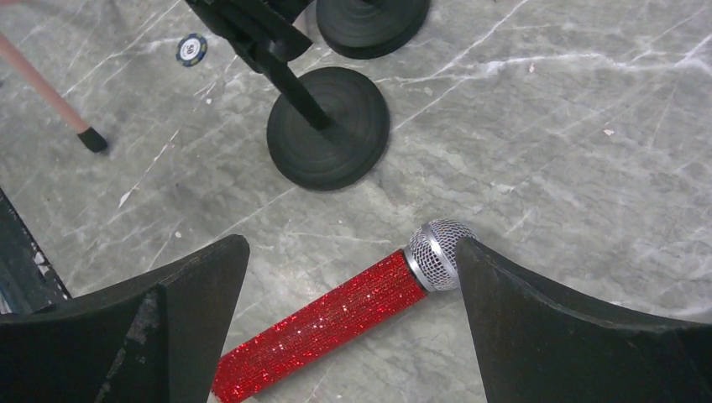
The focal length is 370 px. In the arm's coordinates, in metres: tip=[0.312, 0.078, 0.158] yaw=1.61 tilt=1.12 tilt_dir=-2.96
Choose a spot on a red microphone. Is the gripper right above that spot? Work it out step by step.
Red microphone: at (416, 272)
Going straight down, the gripper lands at: (401, 262)
Gap right in the picture ≈ 0.011 m
Gap up in the picture ≈ -0.007 m
Picture right, in the arm's axes = (cos(yaw), sin(yaw)) = (cos(1.61), sin(1.61)) = (-0.039, 0.999)
Picture up, in the arm's axes = (-sin(yaw), cos(yaw)) = (-0.999, -0.039)
Move = gap right × picture right + gap up × picture up = 0.011 × (-0.039, 0.999) + (-0.007) × (-0.999, -0.039) = (0.007, 0.011) m
Target = tip + move = (0.312, 0.078) + (0.007, 0.011) = (0.319, 0.089) m
Distance to move = √(0.007² + 0.011²) = 0.013 m
Lined up (within 0.02 m)? 0.013 < 0.02, so yes
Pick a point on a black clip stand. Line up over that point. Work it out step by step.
Black clip stand: at (367, 27)
Going straight down, the gripper lands at: (401, 262)
Gap right in the picture ≈ -0.030 m
Gap up in the picture ≈ 0.212 m
Picture right, in the arm's axes = (cos(yaw), sin(yaw)) = (cos(1.61), sin(1.61)) = (-0.039, 0.999)
Picture up, in the arm's axes = (-sin(yaw), cos(yaw)) = (-0.999, -0.039)
Move = gap right × picture right + gap up × picture up = -0.030 × (-0.039, 0.999) + 0.212 × (-0.999, -0.039) = (-0.211, -0.038) m
Target = tip + move = (0.312, 0.078) + (-0.211, -0.038) = (0.101, 0.040) m
Distance to move = √((-0.211)² + (-0.038)²) = 0.214 m
Lined up already (within 0.02 m)? 0.214 ≥ 0.02, so no
